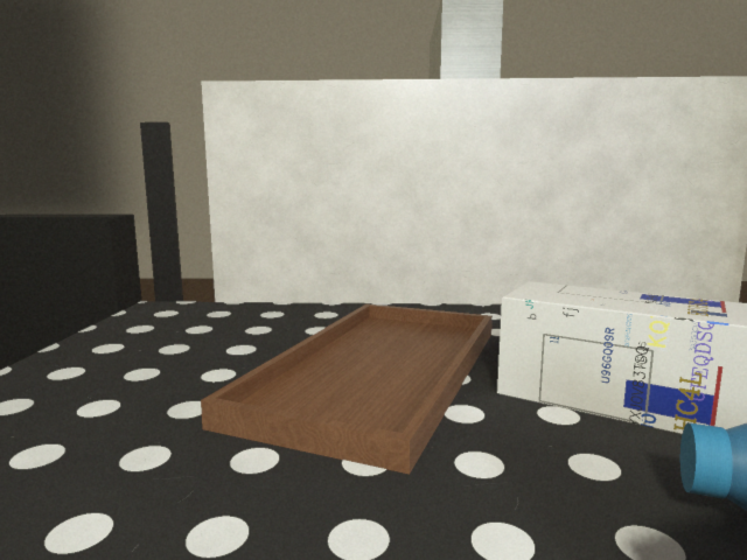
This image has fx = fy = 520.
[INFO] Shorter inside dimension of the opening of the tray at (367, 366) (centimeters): 12
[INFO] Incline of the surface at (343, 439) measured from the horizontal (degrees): 90
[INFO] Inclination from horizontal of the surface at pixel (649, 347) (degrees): 90
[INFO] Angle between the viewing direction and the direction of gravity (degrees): 79
